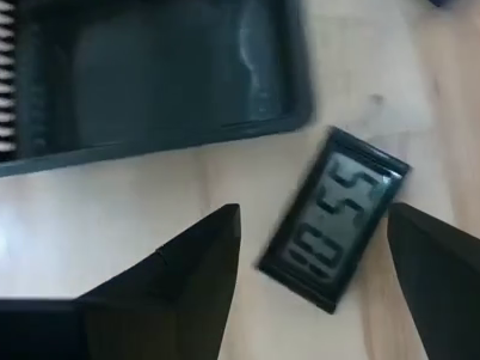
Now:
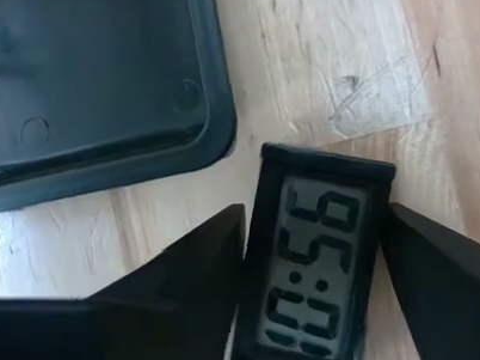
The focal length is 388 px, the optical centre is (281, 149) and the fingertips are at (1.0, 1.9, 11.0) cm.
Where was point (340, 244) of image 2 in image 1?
[358, 208]
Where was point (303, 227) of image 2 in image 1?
[337, 189]
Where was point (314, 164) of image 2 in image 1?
[357, 147]
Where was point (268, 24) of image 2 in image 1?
[320, 55]
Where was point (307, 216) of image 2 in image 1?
[342, 182]
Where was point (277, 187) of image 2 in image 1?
[326, 157]
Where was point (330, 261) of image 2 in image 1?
[347, 216]
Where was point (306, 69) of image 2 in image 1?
[346, 88]
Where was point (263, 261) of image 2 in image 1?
[302, 201]
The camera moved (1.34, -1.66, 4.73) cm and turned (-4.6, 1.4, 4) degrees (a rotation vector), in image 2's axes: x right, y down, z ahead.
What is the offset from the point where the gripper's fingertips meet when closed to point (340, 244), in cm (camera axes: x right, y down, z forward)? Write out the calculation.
Match in image 1: (358, 208)
Lens distortion: small
Without the rotation = (358, 208) rotated by (4.6, -1.4, -4) degrees = (350, 171)
Shift in y = 171 - 244 = -73 px
Pixels from centre = 171 - 149 = 22 px
Depth = (focal length · move down - pixels from centre · move ahead) / shift = (388 · (-1.66) - 22 · 4.73) / (-73) = (-644.08 - 104.06) / (-73) = -748.14 / (-73) = 10.2 cm
Right of the camera = (x - centre x) · depth / focal length = (340 - 281) · 10.2 / 388 = 1.6 cm
Down from the camera = (y - centre y) · depth / focal length = (244 - 149) · 10.2 / 388 = 2.5 cm
From the fingertips = (right, down, depth) - fingertips = (1.6, 2.5, 10.2) - (1.0, 1.9, 11.0) = (0.6, 0.6, -0.8) cm
If I closed now, would that point be between the fingertips? yes
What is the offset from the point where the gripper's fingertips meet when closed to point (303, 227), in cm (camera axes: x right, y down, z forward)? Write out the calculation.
Match in image 1: (337, 189)
Lens distortion: small
Without the rotation = (337, 189) rotated by (4.6, -1.4, -4) degrees = (329, 154)
Shift in y = 154 - 227 = -73 px
Pixels from centre = 154 - 149 = 5 px
Depth = (focal length · move down - pixels from centre · move ahead) / shift = (388 · (-1.66) - 5 · 4.73) / (-73) = (-644.08 - 23.65) / (-73) = -667.73 / (-73) = 9.1 cm
Right of the camera = (x - centre x) · depth / focal length = (303 - 281) · 9.1 / 388 = 0.5 cm
Down from the camera = (y - centre y) · depth / focal length = (227 - 149) · 9.1 / 388 = 1.8 cm
From the fingertips = (right, down, depth) - fingertips = (0.5, 1.8, 9.1) - (1.0, 1.9, 11.0) = (-0.5, -0.1, -1.9) cm
If I closed now, would that point be between the fingertips? yes
